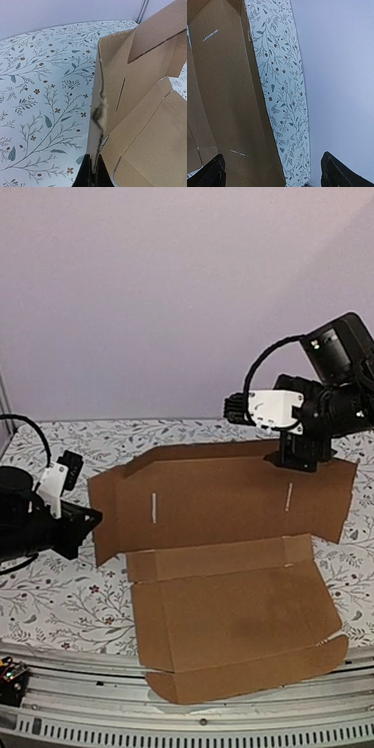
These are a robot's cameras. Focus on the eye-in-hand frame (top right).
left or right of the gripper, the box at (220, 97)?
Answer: left
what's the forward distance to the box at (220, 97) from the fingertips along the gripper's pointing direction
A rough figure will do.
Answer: 17 cm
